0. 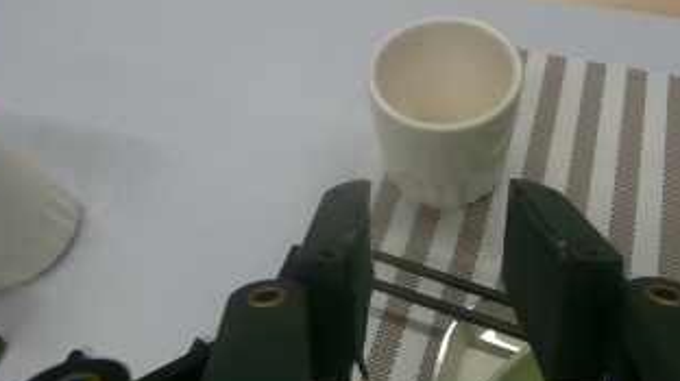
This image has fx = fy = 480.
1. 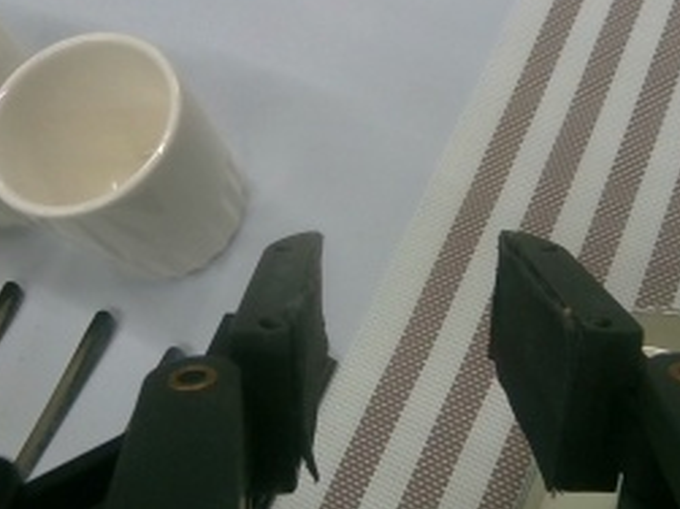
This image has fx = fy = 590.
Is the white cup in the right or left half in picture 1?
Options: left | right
left
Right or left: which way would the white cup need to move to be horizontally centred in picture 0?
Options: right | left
left
